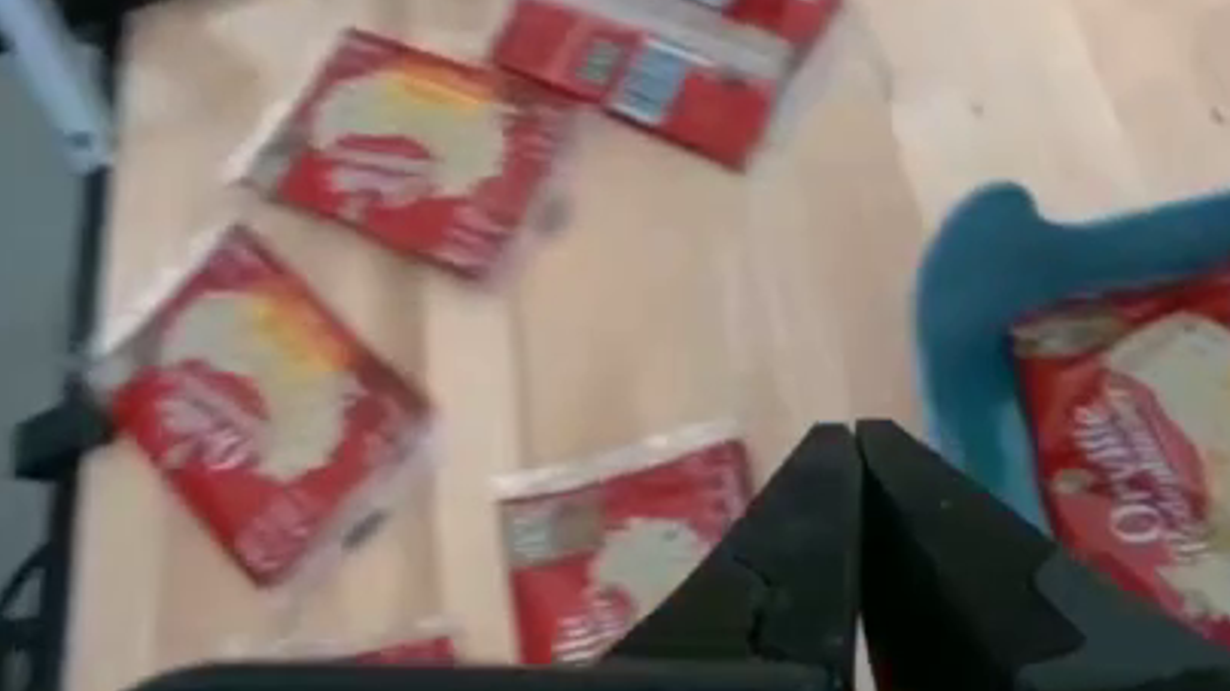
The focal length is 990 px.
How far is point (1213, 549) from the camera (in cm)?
33.7
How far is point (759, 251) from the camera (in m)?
0.441
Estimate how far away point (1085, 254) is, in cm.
35.6
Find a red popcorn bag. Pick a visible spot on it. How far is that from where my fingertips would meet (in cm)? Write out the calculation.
Where the fingertips would meet: pixel (844, 460), depth ≈ 10.9 cm
Red popcorn bag: pixel (275, 421), depth ≈ 44.7 cm
Ahead = object depth - fingertip depth = 44.7 - 10.9 = 33.8 cm
Right of the fingertips ≈ -22.6 cm
Down from the fingertips ≈ 4.0 cm
Distance = sqrt(ahead^2 + right^2 + down^2) = sqrt(33.8^2 + (-22.6)^2 + 4.0^2) = 40.9 cm
